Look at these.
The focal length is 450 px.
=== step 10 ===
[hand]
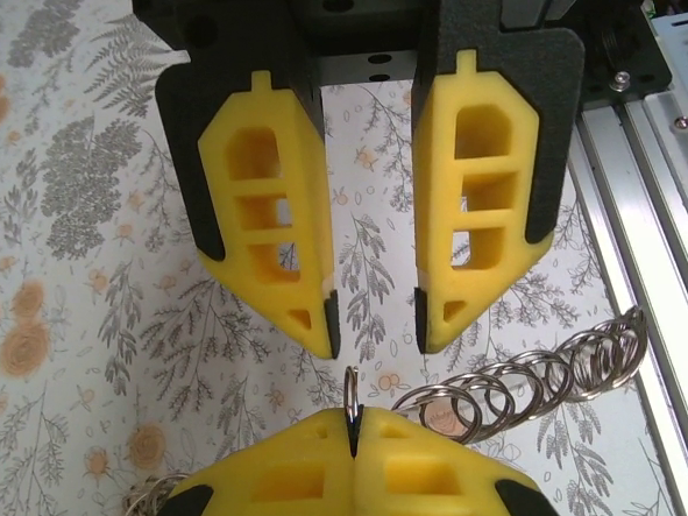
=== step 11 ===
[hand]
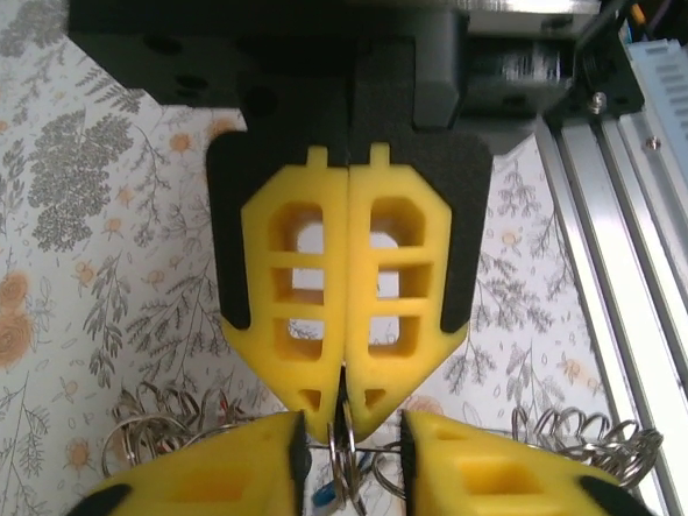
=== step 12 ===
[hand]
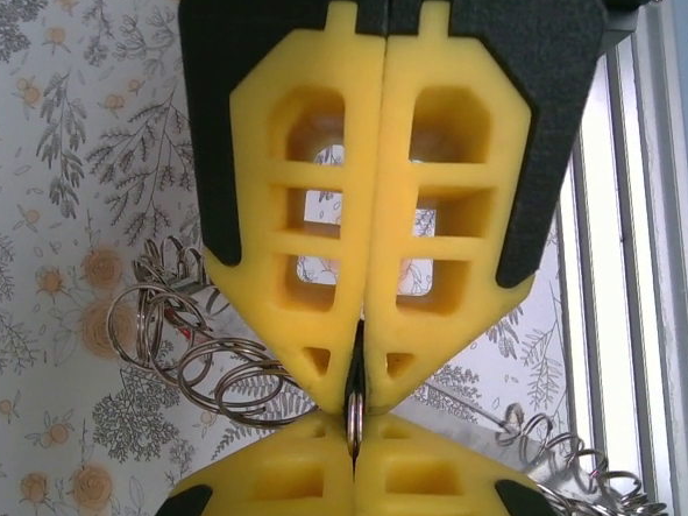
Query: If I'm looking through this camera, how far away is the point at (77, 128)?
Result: approximately 32.6 cm
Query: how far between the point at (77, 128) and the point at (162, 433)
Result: approximately 22.4 cm
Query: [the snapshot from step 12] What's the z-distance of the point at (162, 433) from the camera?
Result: approximately 30.2 cm
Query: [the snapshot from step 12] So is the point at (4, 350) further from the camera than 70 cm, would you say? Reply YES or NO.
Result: NO
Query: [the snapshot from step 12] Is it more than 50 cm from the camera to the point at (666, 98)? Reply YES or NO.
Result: NO
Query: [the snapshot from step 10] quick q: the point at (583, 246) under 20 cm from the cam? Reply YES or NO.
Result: NO
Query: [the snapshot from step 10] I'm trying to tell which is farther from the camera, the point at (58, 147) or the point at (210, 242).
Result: the point at (58, 147)
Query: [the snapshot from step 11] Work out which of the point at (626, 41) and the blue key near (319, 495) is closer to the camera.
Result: the blue key near (319, 495)
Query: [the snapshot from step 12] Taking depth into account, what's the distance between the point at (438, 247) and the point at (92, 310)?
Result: approximately 31.1 cm
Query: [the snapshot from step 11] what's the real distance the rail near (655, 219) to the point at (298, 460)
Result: approximately 32.6 cm
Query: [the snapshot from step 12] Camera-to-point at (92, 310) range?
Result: approximately 31.2 cm
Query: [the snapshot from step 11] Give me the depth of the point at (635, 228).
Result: approximately 31.3 cm
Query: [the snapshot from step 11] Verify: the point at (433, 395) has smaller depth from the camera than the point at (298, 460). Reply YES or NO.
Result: NO
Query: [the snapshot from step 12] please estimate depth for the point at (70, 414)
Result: approximately 30.5 cm
